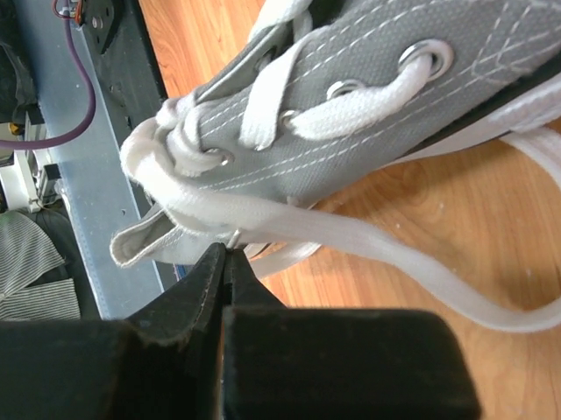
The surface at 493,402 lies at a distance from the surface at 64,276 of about 91.4 cm.
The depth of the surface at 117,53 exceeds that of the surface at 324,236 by 19.2 cm.
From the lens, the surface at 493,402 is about 13.9 cm away.
